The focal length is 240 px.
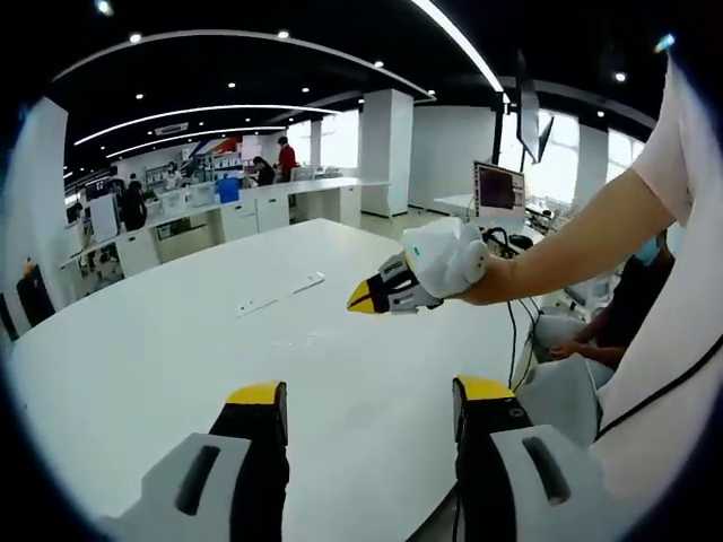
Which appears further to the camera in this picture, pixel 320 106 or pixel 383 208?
pixel 320 106

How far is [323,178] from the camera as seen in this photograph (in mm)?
4327

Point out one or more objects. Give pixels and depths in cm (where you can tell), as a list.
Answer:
- white table (146, 338)
- person (616, 317)
- monitor (498, 189): 83.1 cm
- clear plastic zip bag (282, 294)

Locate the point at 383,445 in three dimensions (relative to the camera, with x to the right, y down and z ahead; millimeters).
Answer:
(24, 256, 281)

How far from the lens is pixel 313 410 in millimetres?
332

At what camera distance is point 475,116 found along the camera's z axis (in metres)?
3.81

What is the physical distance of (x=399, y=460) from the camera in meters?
0.26

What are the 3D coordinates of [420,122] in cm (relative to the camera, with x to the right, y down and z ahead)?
(122.4, -339.0, 460.0)

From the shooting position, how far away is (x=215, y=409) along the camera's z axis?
29.5 centimetres

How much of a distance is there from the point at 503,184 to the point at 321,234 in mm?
856

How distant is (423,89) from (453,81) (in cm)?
66.5

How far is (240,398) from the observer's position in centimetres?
8.3

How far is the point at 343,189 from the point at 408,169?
2.07 m

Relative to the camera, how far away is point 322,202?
3.44 m

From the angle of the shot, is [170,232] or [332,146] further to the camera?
[332,146]

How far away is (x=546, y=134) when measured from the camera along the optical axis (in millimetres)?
1090

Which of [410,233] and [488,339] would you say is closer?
[410,233]

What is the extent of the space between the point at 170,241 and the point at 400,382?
5068 millimetres
